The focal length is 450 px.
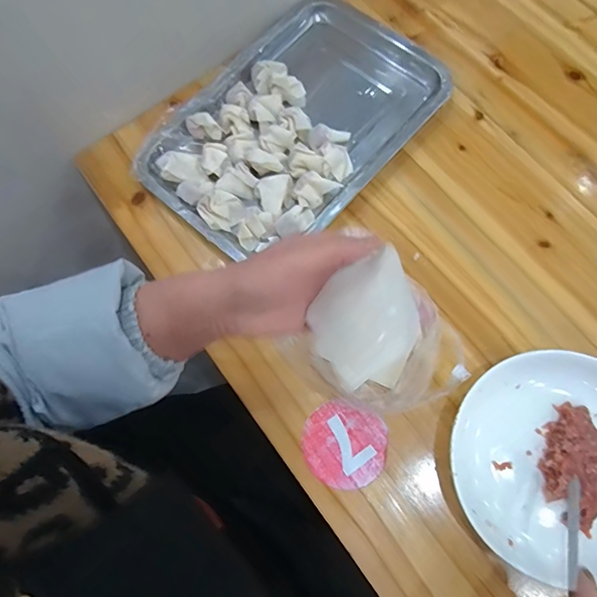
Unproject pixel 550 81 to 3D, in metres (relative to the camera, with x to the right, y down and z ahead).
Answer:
(0.276, -0.237, 0.491)

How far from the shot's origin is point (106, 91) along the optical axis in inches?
18.29

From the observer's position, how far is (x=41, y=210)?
0.51 metres

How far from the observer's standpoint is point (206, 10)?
0.47 metres

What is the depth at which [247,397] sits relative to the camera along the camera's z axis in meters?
0.40

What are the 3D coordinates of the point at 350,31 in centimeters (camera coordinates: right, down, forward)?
(5.9, -29.7, 51.2)

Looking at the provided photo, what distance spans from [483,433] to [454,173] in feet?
0.85

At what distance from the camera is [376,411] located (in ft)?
1.24

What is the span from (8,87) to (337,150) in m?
0.29

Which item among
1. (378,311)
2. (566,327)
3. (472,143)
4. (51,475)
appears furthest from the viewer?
(472,143)

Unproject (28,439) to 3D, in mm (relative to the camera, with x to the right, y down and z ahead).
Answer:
(-131, 69, 219)

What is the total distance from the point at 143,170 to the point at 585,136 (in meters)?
0.46

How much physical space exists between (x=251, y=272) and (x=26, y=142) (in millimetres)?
314

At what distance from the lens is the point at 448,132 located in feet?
1.53

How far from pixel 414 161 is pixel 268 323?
259mm

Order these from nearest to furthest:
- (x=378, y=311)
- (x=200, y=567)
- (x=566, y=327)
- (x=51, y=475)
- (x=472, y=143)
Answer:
(x=51, y=475) → (x=378, y=311) → (x=200, y=567) → (x=566, y=327) → (x=472, y=143)

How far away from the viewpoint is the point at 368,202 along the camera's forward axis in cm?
45.4

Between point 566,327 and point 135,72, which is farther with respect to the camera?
point 135,72

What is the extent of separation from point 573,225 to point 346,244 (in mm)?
284

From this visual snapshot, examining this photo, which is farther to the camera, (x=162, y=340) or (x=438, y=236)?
(x=438, y=236)

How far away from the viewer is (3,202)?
0.48m

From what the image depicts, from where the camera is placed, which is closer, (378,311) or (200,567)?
(378,311)

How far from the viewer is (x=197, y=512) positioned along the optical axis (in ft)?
1.25
